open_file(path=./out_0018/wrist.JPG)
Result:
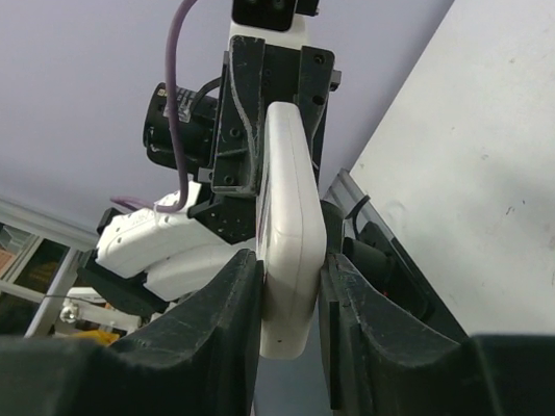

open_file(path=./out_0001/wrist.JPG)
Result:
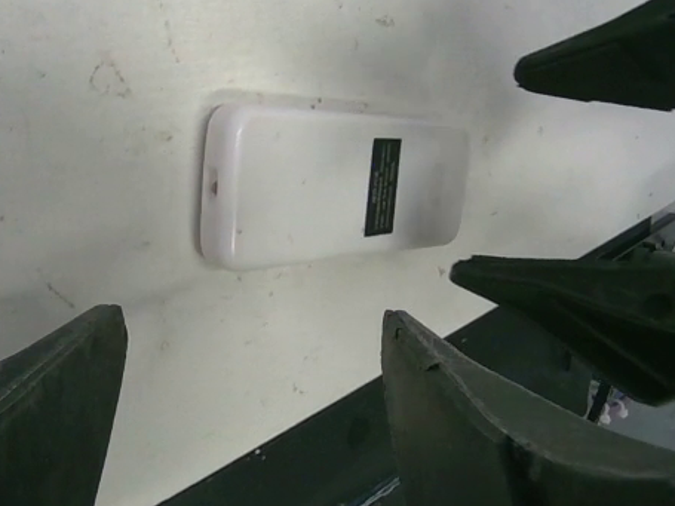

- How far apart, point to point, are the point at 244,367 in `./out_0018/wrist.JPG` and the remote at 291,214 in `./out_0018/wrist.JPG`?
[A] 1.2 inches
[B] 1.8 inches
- B
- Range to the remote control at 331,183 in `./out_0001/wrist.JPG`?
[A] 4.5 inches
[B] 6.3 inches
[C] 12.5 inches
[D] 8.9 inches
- D
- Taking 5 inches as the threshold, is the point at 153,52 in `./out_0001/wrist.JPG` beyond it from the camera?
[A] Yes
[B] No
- A
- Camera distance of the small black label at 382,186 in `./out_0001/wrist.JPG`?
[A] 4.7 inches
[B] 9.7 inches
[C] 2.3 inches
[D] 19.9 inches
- B
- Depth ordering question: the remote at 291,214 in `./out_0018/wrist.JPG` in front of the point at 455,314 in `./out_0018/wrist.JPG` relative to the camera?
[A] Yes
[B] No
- A
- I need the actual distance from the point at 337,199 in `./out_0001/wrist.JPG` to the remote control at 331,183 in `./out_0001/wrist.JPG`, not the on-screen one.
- 0.3 inches
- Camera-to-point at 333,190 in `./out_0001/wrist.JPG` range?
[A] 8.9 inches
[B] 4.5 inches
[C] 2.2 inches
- A
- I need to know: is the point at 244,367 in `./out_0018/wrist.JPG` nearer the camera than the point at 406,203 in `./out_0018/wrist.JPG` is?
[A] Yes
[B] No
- A
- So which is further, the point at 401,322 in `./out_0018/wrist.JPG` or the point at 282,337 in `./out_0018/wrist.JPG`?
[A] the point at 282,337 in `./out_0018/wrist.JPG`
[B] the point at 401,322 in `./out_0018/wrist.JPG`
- A
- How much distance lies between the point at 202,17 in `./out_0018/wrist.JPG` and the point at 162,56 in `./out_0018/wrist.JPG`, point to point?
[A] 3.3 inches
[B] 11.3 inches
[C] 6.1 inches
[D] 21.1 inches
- A
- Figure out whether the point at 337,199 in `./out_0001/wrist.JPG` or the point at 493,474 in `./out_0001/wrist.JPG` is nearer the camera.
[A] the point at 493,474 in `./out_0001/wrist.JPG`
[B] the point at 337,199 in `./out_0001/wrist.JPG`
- A
